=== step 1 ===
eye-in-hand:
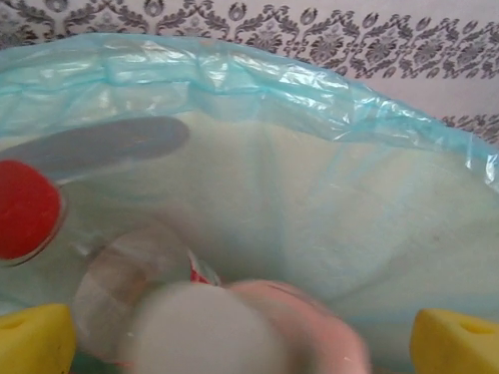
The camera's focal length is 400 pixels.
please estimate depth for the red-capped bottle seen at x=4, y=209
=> Approximately 0.116 meters.
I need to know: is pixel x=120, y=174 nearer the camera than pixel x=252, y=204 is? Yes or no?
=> Yes.
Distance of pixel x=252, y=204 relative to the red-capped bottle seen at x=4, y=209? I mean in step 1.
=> Roughly 0.108 meters.
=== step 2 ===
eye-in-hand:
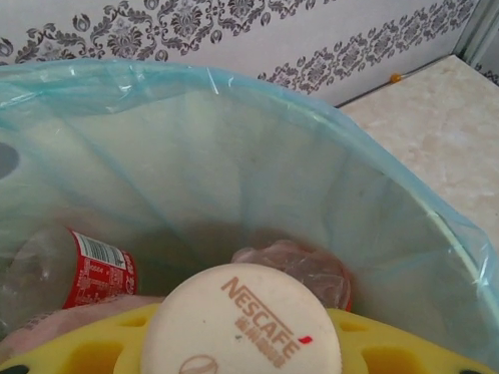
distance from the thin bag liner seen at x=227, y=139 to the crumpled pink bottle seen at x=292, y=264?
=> Close to 0.071 meters.
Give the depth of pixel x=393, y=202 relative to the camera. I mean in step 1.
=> Roughly 0.170 meters from the viewpoint.
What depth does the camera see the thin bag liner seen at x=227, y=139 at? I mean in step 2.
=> Maybe 0.186 meters.
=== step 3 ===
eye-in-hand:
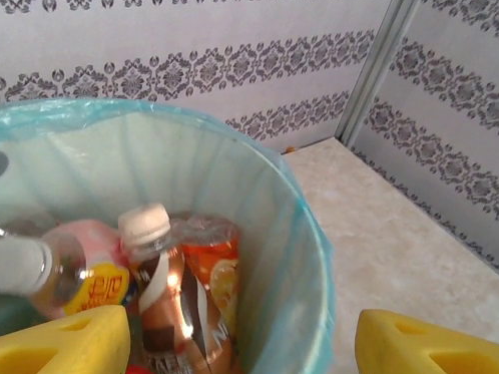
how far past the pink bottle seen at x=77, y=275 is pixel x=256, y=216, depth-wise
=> Around 0.069 meters deeper.
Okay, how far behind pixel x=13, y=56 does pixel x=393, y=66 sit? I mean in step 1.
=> It's 0.277 meters deeper.
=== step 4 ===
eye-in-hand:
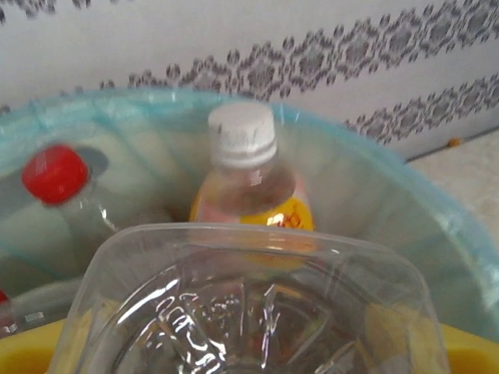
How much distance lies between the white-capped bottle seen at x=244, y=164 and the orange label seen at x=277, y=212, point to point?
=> approx 0.026 meters
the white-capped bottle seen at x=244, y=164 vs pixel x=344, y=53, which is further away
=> The farther one is pixel x=344, y=53.
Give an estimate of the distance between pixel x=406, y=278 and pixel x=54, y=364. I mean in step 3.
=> Best guess: 0.641 meters.
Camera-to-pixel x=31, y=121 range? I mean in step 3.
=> About 0.282 meters.
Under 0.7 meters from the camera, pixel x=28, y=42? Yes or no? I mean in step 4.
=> Yes.
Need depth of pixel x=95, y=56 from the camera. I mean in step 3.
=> It's roughly 0.445 meters from the lens.
